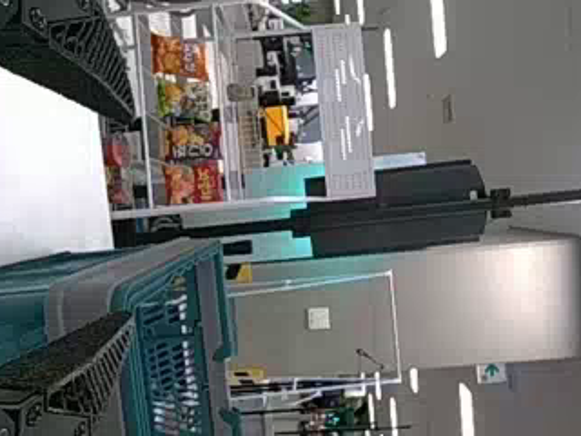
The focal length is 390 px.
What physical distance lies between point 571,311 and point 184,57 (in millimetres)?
2448

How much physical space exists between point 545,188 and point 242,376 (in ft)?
7.605

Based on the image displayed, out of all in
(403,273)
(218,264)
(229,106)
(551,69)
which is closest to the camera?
(218,264)

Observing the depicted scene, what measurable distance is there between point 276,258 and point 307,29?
4.198ft

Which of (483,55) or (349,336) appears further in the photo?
(483,55)

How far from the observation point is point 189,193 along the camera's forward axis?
151.9 cm

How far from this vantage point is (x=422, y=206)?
1517mm

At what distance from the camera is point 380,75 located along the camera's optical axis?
634.0 cm

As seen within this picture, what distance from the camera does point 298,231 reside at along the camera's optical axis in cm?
155.4

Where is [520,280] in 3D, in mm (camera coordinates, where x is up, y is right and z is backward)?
(-362, 1325, -2260)

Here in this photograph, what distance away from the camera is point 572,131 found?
7.641ft

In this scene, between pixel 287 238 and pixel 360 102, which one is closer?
pixel 360 102

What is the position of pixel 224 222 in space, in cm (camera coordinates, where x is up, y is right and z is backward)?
(-2.7, -40.1, -238.1)

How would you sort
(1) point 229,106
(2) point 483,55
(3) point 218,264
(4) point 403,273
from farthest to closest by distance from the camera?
(2) point 483,55
(4) point 403,273
(1) point 229,106
(3) point 218,264

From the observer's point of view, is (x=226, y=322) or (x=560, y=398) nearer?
(x=226, y=322)

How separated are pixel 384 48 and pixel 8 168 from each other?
265.72 inches

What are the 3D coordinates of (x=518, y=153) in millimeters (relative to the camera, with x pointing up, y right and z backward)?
(482, 1702, -2924)

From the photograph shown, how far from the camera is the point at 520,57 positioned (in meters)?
2.877

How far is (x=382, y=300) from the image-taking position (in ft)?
7.591

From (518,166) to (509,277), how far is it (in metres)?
1.078

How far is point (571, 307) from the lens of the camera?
2.247 m

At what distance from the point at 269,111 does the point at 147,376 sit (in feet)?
25.134

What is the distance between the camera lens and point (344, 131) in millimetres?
1566
